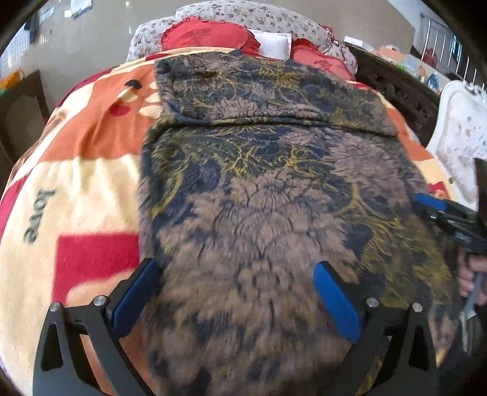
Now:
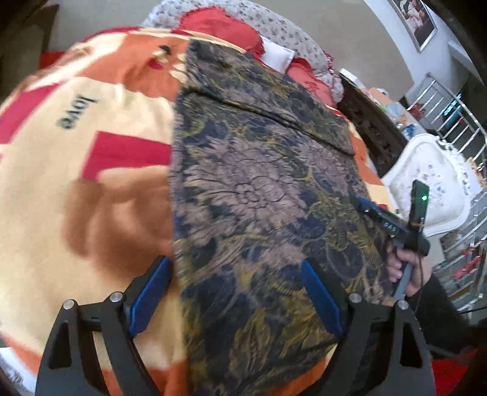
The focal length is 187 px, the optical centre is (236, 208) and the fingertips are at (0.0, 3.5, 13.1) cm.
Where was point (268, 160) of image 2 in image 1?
[290, 200]
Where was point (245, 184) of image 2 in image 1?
[253, 263]
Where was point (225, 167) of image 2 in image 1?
[219, 245]
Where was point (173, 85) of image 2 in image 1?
[142, 128]
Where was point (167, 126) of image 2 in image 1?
[133, 200]
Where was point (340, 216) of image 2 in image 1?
[405, 247]
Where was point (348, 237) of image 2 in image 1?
[415, 273]
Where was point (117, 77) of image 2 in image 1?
[73, 148]
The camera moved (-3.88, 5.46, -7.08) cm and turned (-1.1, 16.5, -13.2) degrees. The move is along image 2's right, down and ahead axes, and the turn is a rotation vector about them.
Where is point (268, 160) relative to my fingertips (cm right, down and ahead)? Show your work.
In image 1: (290, 200)
Lens distortion: small
With the camera's turn undone = (290, 200) rotated by (1.1, -16.5, 13.2) degrees = (236, 203)
Parallax in y = 203 − 160 = 43 px
Pixels from centre = 203 − 208 = -5 px
Depth = (focal length × move down − pixels from centre × move ahead) ÷ parallax = (187 × 5.46 − (-5) × (-7.08)) ÷ 43 = (1021.02 − 35.4) ÷ 43 = 985.62 ÷ 43 = 22.9 cm
Right of the camera ≈ 4.1 cm
Down from the camera ≈ -6.0 cm
From the fingertips = (right, down, depth) − fingertips = (4.1, -6.0, 22.9) − (0.0, 3.5, 13.1) = (4.1, -9.5, 9.8) cm
Between the fingers? no
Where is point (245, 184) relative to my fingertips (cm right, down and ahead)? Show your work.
In image 1: (253, 263)
Lens distortion: small
With the camera's turn undone = (253, 263) rotated by (1.1, -16.5, 13.2) degrees = (186, 257)
Parallax in y = 257 − 184 = 73 px
Pixels from centre = 257 − 208 = 49 px
Depth = (focal length × move down − pixels from centre × move ahead) ÷ parallax = (187 × 5.46 − 49 × (-7.08)) ÷ 73 = (1021.02 − (-346.92)) ÷ 73 = 1367.94 ÷ 73 = 18.7 cm
Right of the camera = (x − centre x) × depth ÷ focal length = (245 − 236) × 18.7 ÷ 187 = 0.9 cm
Down from the camera = (y − centre y) × depth ÷ focal length = (184 − 208) × 18.7 ÷ 187 = -2.4 cm
From the fingertips = (right, down, depth) − fingertips = (0.9, -2.4, 18.7) − (0.0, 3.5, 13.1) = (0.9, -5.9, 5.6) cm
Between the fingers? no
